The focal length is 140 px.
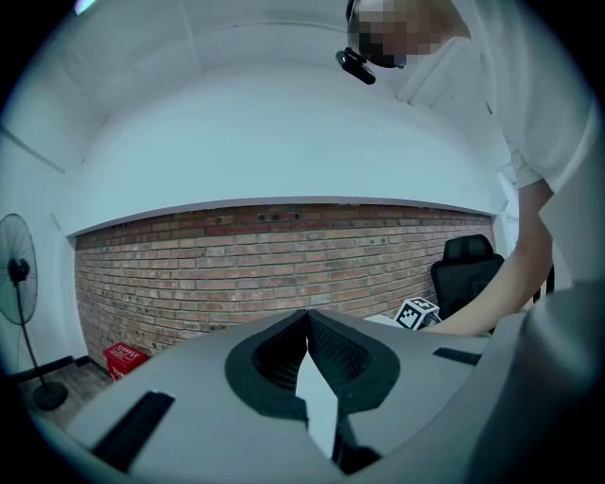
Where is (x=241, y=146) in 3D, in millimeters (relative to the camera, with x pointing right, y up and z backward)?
(-331, 507, -649)

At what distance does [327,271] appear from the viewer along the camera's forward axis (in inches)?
29.47

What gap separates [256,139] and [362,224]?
0.782m

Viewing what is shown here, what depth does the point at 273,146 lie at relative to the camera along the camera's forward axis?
0.674 meters

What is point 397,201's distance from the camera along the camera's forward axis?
0.772m

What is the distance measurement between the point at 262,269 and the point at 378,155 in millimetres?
986

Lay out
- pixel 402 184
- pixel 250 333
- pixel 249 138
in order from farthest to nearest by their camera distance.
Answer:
pixel 402 184
pixel 249 138
pixel 250 333

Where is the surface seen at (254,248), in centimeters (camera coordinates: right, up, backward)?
(-25.3, -3.6, -72.3)

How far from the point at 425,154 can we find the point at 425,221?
0.598 metres

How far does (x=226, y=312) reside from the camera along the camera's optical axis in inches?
25.57

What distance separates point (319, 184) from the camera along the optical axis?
67.4 centimetres

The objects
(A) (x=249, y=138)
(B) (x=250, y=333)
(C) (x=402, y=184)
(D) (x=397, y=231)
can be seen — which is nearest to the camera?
(B) (x=250, y=333)

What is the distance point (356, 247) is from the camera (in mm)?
793

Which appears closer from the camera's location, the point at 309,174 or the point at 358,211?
the point at 309,174

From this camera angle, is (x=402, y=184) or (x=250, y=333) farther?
(x=402, y=184)

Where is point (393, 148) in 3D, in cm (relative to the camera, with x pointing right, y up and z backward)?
(64.5, 66.1, -81.3)

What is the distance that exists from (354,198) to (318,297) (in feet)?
1.825

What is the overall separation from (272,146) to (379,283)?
0.980 meters

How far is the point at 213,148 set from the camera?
2.053 ft

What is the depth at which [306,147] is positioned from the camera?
700mm

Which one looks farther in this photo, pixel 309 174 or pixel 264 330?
pixel 309 174

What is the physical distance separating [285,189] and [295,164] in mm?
160

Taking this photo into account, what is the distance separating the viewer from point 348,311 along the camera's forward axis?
72.5 centimetres
